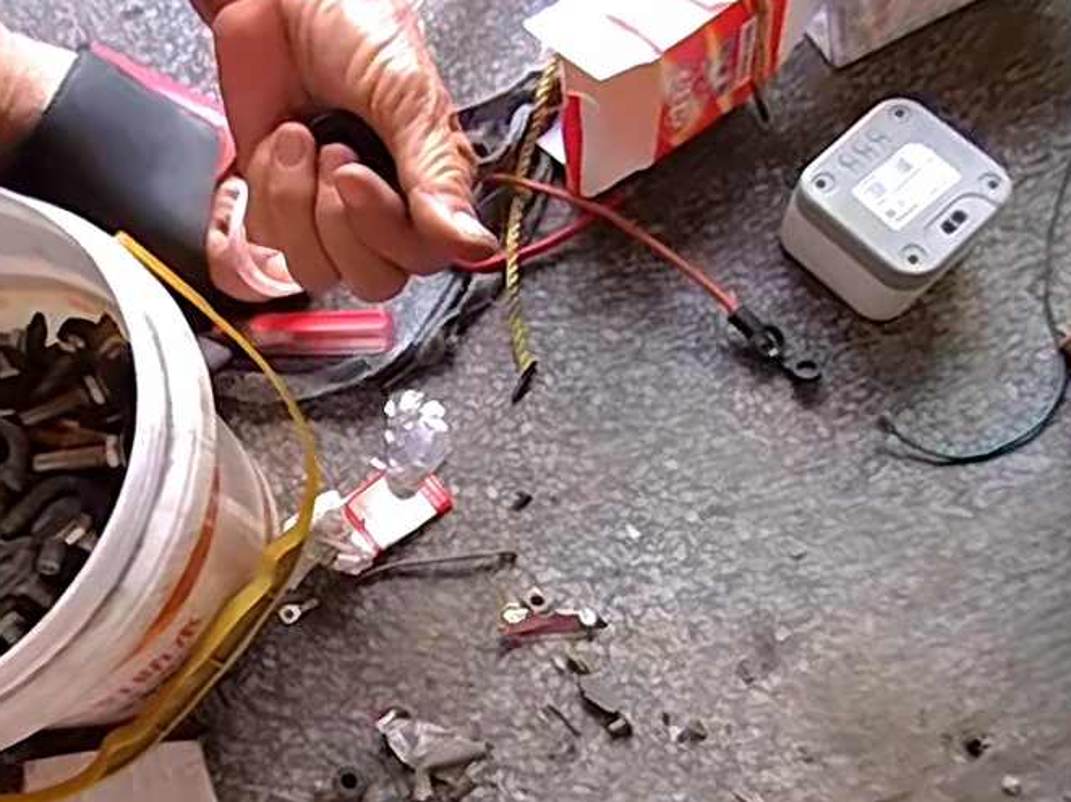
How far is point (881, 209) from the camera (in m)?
0.394
